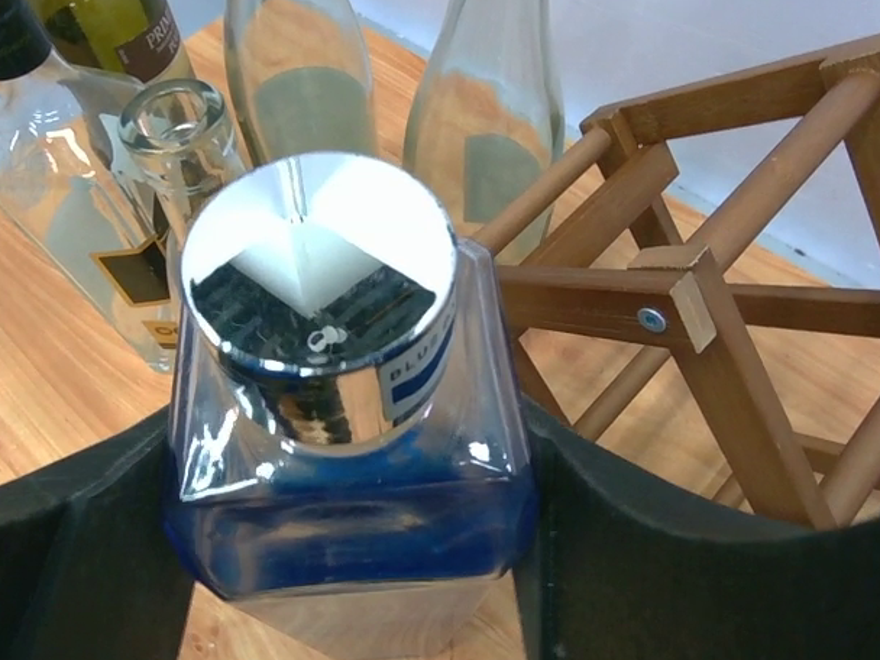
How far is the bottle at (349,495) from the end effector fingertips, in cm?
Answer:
5.5
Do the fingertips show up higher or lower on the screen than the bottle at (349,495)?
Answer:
higher
